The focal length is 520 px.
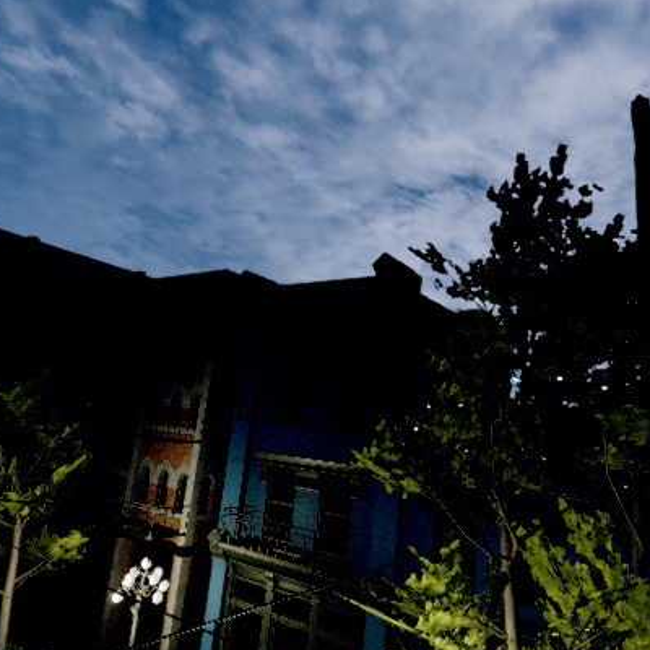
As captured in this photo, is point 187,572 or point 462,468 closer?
point 462,468

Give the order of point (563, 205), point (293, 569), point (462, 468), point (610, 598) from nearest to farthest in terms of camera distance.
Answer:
point (610, 598), point (563, 205), point (462, 468), point (293, 569)

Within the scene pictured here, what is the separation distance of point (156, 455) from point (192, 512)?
2.64m

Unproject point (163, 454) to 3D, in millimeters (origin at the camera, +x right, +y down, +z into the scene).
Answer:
(-5196, 4170, 17752)

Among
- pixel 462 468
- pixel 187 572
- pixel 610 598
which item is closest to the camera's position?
pixel 610 598

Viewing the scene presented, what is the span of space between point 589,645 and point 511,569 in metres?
1.18

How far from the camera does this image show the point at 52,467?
15.1 m

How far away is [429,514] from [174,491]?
8933mm

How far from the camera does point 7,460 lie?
1386 centimetres

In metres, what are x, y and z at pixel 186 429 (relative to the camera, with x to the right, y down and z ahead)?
(-4.34, 3.29, 17.20)

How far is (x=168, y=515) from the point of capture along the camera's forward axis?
663 inches

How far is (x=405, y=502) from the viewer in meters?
12.0

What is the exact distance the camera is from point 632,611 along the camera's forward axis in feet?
17.3

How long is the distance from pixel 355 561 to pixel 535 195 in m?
9.39

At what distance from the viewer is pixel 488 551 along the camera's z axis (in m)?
7.29

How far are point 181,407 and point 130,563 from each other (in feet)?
17.0

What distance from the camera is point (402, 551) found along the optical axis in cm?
1180

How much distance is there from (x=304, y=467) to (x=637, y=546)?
8.43 meters

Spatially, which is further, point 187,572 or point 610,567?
point 187,572

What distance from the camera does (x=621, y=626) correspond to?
218 inches

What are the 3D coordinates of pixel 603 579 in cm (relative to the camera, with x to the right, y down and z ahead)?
(302, 272, 549)

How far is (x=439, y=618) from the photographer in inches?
218
